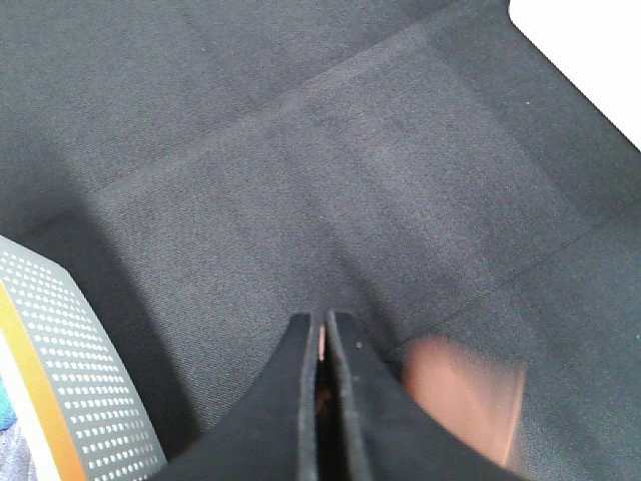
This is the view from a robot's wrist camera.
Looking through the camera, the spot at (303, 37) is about 57 centimeters away.
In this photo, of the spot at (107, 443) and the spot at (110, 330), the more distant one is the spot at (110, 330).
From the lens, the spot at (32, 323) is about 33 centimeters away.
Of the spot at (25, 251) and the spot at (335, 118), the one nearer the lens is the spot at (25, 251).
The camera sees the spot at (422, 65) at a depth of 55 centimeters.
